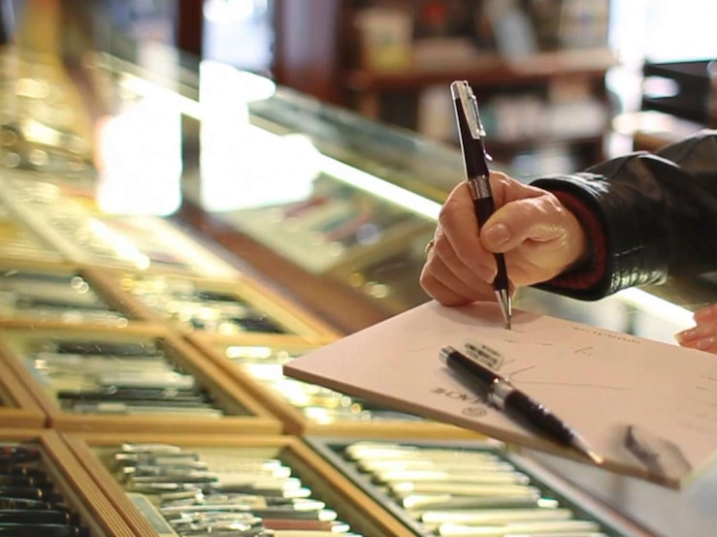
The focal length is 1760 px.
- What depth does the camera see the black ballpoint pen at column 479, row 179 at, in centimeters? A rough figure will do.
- The black ballpoint pen at column 479, row 179 sits about 97 cm away.
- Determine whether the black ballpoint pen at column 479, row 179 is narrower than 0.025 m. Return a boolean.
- True
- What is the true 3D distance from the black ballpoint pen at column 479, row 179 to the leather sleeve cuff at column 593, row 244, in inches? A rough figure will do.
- roughly 4 in
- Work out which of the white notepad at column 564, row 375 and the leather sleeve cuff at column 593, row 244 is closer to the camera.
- The white notepad is nearer.
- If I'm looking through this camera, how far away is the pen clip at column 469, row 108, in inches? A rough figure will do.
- I'd say 38 in.
